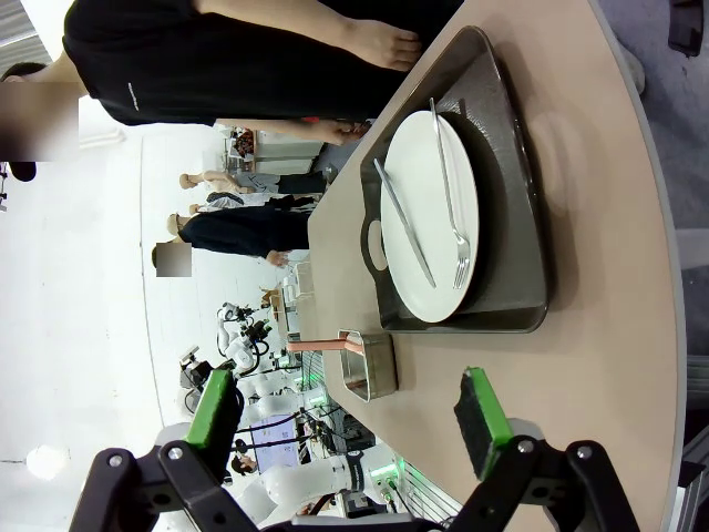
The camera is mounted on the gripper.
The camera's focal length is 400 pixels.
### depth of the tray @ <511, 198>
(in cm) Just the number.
35.1

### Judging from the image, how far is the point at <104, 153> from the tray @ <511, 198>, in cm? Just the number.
491.1

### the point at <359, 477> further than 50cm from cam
yes

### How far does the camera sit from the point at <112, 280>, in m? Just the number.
3.966

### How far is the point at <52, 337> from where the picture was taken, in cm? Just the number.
367.5

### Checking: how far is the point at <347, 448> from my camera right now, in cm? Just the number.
213.6

